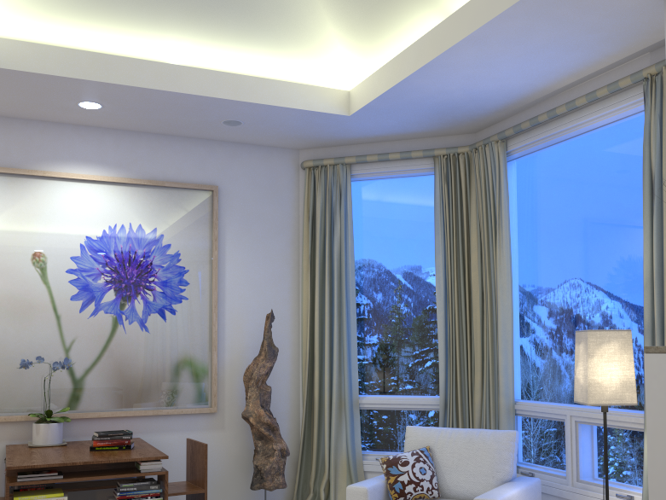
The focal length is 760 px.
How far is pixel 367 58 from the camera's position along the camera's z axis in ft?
14.3

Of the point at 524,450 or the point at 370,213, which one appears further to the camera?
the point at 370,213

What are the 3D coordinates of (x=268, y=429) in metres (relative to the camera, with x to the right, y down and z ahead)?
(-0.40, 1.12, 4.67)

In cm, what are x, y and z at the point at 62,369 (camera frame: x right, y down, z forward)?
(-159, 71, 448)

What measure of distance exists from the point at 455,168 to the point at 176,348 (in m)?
2.10

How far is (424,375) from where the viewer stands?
485cm

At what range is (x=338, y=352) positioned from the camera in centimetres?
492

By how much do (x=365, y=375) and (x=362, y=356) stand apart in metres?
0.13

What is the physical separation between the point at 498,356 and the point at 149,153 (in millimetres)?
2502

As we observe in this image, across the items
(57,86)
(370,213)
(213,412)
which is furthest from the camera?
(370,213)

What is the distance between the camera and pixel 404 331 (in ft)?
16.2

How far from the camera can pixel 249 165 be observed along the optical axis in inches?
201

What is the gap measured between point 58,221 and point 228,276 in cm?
108

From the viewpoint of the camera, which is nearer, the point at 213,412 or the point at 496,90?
the point at 496,90

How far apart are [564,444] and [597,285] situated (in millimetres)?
869

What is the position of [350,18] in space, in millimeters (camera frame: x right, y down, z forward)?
(94, -1237, 4134)

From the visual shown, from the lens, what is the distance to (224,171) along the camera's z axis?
5038 millimetres

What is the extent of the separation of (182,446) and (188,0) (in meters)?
2.61

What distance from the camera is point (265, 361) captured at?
15.6ft

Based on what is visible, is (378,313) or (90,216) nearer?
(90,216)

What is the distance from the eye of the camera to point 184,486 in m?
4.23

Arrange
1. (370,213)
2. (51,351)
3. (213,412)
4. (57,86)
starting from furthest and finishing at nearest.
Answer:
(370,213), (213,412), (51,351), (57,86)

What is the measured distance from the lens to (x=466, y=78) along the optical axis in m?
3.89
